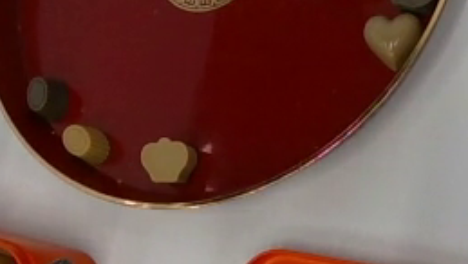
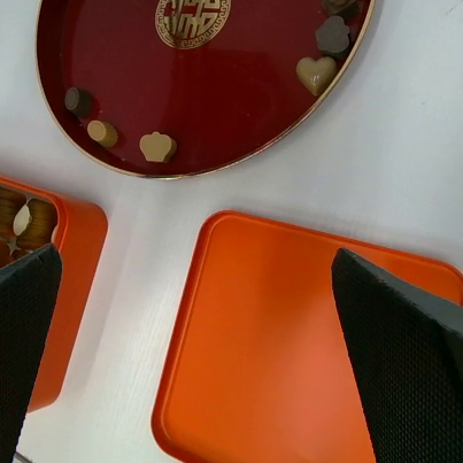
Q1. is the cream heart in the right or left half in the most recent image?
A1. right

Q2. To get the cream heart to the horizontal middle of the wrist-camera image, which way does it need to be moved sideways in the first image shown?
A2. left

